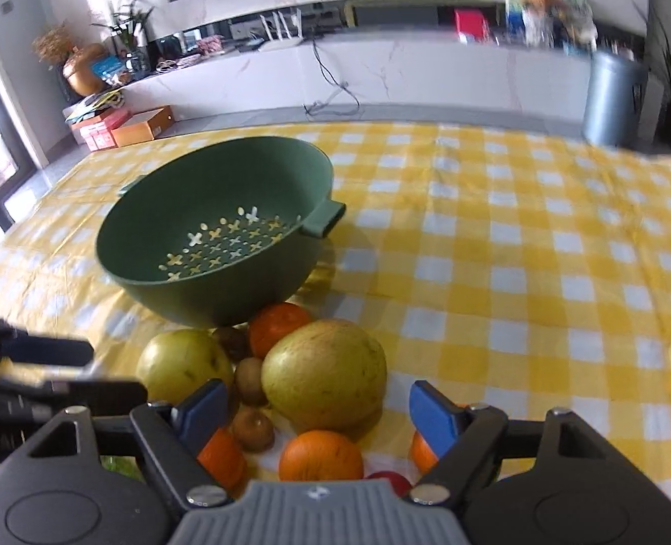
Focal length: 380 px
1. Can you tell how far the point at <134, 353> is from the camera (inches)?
10.9 in
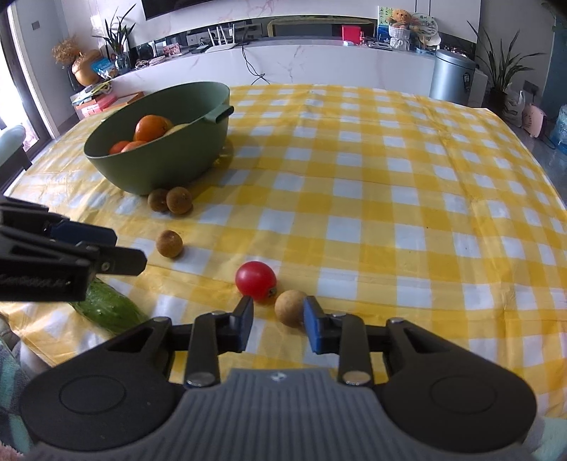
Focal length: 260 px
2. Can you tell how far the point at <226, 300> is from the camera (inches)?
7.8 in
